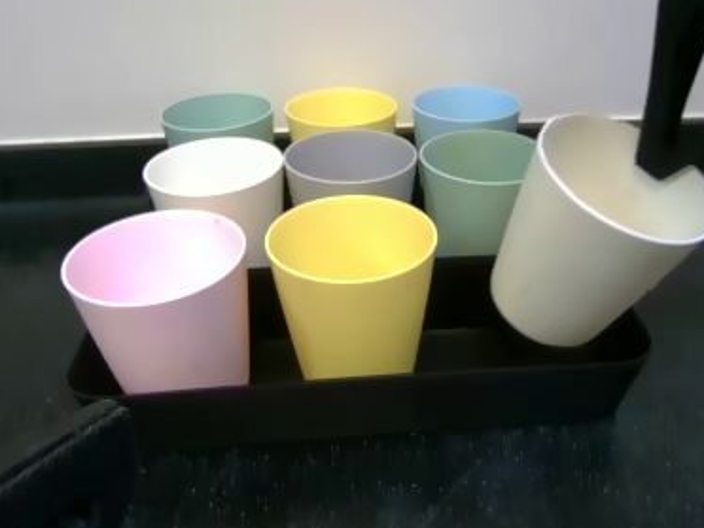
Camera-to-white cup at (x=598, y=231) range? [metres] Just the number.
0.218
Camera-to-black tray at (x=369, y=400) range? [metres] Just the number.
0.270
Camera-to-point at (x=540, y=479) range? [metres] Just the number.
0.263
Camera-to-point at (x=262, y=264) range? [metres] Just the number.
0.362
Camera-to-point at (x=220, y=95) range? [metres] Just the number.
0.426
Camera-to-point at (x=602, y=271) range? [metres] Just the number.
0.228
